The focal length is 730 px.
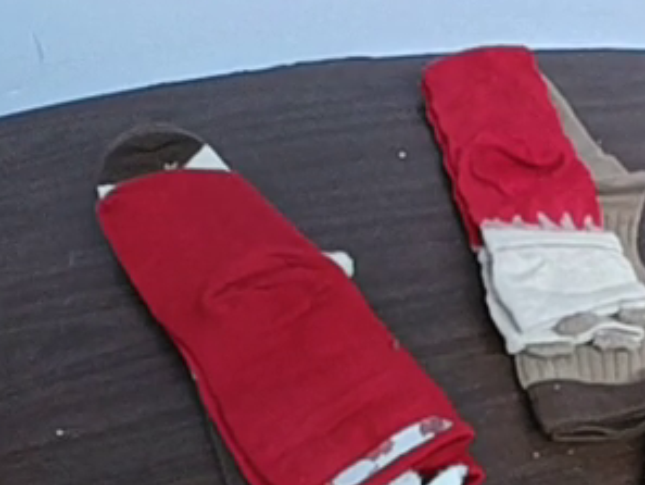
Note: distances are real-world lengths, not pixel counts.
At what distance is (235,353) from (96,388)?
71 millimetres

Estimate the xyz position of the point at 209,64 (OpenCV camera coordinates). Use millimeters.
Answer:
(-88, -136, 547)

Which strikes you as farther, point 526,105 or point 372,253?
point 526,105

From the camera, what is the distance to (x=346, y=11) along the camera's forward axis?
550 millimetres

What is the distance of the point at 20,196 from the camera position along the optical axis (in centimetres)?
43.6

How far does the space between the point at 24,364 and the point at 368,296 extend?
0.17 m

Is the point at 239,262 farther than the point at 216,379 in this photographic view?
Yes

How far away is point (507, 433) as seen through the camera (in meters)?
0.30

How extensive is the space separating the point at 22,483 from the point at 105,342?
0.08 m

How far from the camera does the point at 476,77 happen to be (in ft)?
1.63

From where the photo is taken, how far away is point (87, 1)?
0.49m

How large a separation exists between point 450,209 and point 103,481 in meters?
0.24

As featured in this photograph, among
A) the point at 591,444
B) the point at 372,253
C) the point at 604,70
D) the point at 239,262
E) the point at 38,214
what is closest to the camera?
the point at 591,444

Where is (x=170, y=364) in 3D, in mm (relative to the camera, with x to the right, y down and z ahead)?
(-72, 55, 335)

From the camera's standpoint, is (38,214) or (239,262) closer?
(239,262)

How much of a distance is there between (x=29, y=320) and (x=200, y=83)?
0.24m

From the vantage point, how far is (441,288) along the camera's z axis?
0.37 meters

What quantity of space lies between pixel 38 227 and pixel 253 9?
0.23 metres

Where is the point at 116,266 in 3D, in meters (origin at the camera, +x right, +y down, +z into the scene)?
(-0.111, 0.010, 0.386)

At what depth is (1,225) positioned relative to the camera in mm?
417

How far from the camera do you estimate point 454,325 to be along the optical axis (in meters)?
0.35

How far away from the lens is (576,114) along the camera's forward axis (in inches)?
20.28

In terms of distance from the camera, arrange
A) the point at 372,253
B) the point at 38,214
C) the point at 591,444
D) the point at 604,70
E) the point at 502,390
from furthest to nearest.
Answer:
1. the point at 604,70
2. the point at 38,214
3. the point at 372,253
4. the point at 502,390
5. the point at 591,444
